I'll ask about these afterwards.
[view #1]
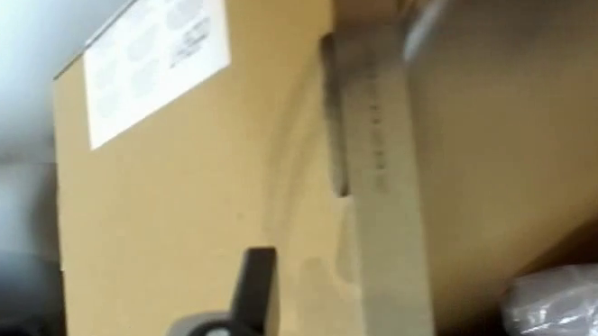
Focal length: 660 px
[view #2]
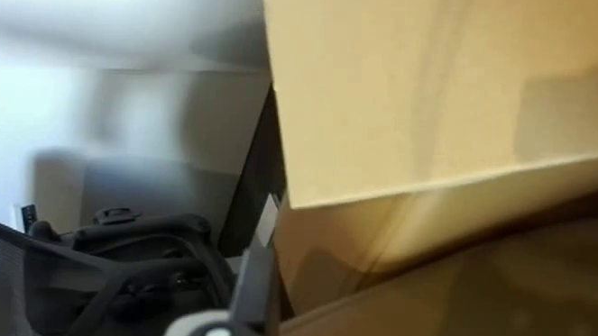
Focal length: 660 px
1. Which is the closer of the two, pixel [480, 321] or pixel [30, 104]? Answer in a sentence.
It's pixel [480, 321].
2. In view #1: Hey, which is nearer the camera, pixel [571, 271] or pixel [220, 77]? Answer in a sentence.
Pixel [220, 77] is nearer.
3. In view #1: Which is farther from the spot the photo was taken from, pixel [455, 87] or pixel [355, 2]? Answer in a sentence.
I'd go with pixel [455, 87].
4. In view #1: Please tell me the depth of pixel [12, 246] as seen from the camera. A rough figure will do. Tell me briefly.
194 cm or so.
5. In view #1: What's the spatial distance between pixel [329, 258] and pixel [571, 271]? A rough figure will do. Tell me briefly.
Roughly 23 cm.
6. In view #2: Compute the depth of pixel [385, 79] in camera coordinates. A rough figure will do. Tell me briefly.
Depth: 25 cm.
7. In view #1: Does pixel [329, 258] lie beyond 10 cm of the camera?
yes
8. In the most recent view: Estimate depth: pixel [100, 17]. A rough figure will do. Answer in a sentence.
It's roughly 161 cm from the lens.
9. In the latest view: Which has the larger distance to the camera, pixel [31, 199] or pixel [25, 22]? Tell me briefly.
Farther: pixel [31, 199]
